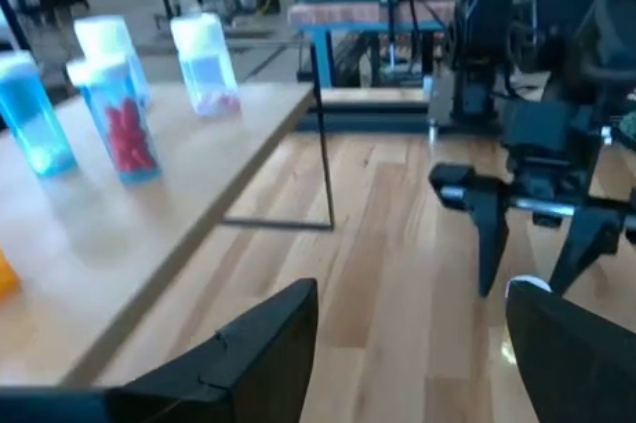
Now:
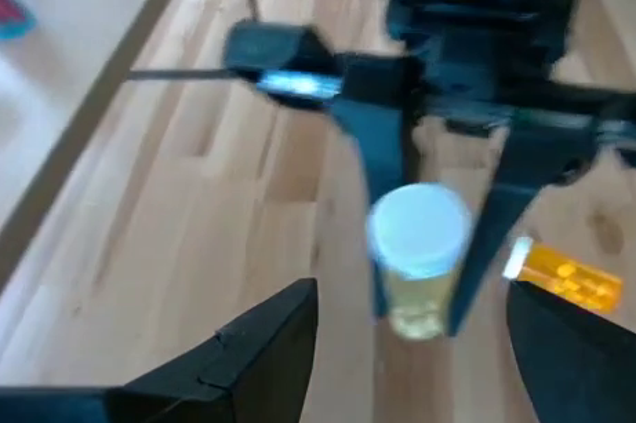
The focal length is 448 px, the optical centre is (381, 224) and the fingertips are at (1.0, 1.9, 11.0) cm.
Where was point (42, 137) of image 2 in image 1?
[148, 259]
